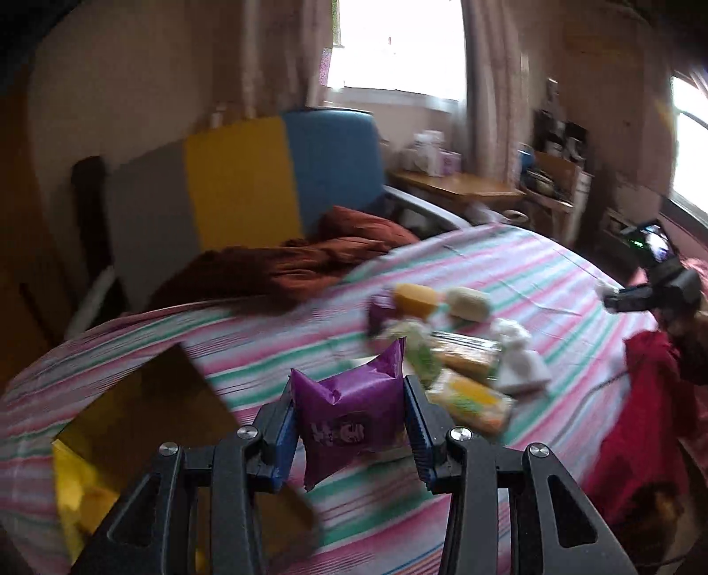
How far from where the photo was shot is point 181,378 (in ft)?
0.979

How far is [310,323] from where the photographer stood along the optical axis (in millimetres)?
399

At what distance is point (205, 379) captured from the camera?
1.024 ft

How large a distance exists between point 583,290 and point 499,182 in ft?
3.689

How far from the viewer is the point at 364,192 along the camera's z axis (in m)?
1.004

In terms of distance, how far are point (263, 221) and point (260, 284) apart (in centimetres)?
57.1

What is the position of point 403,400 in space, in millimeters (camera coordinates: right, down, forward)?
(21, 37, 105)

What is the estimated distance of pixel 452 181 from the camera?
114.1cm

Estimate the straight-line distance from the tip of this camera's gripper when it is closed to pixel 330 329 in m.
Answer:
0.257

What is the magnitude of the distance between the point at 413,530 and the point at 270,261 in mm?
420

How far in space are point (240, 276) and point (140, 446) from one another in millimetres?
316

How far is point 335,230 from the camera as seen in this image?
28.52 inches

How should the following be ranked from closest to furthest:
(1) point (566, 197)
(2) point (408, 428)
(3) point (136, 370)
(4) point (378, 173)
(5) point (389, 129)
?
(2) point (408, 428) < (3) point (136, 370) < (4) point (378, 173) < (5) point (389, 129) < (1) point (566, 197)

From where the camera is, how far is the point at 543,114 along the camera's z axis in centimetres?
152.5

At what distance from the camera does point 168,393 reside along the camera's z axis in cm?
28.3

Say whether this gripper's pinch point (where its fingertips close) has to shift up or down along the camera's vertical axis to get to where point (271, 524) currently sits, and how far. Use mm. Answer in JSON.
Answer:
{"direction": "down", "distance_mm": 153}

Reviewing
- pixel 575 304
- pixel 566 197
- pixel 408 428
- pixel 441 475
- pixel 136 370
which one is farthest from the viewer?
pixel 566 197

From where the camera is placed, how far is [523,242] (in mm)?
634

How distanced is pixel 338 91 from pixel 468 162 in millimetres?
889

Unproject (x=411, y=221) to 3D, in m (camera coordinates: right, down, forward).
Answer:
(0.345, -0.519, 1.507)

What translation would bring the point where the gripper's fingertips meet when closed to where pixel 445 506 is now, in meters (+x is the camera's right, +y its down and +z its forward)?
(0.083, 0.141, 0.055)

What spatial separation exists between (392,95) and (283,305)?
4.515 feet

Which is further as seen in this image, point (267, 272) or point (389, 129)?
point (389, 129)

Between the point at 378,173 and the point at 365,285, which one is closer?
the point at 365,285

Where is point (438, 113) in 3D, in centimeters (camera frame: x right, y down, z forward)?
(51.1, -116.9, 124.5)

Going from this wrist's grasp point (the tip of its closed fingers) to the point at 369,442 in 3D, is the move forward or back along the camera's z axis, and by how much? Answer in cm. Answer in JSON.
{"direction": "back", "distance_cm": 2.9}

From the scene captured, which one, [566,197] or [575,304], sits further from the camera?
[566,197]
